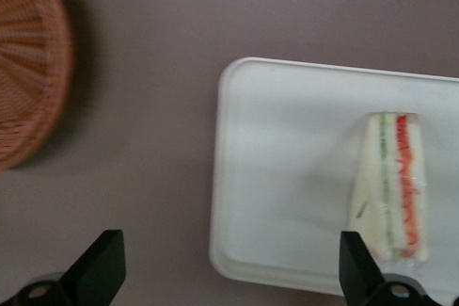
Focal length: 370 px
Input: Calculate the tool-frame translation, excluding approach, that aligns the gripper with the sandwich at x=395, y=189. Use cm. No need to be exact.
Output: right 13 cm; down 4 cm
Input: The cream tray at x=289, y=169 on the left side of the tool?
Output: no
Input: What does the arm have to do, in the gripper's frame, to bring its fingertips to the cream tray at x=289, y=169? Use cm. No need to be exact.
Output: right 4 cm; down 4 cm; forward 24 cm
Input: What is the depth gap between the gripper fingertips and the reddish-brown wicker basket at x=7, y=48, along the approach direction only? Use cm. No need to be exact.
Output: 25 cm
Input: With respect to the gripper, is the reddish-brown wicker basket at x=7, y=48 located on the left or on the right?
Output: left
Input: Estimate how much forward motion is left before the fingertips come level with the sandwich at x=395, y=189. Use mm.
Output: 150 mm
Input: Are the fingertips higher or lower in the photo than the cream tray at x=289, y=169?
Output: lower
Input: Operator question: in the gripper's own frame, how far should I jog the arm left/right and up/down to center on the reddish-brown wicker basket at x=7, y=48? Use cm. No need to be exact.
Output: left 27 cm; up 9 cm
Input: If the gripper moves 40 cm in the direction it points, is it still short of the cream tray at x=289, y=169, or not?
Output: no
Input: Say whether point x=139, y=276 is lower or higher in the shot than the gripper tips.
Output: lower
